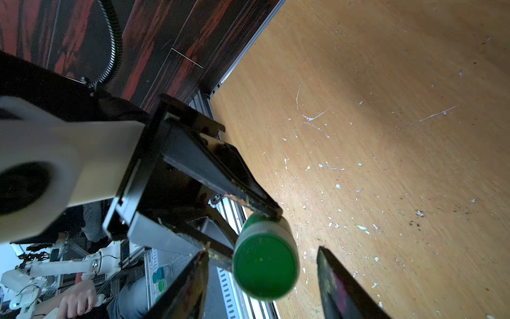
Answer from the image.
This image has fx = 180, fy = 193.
How far is the green lid seen at <264, 261> laterally from where the fingertips are, in inches?
Answer:
0.1 in right
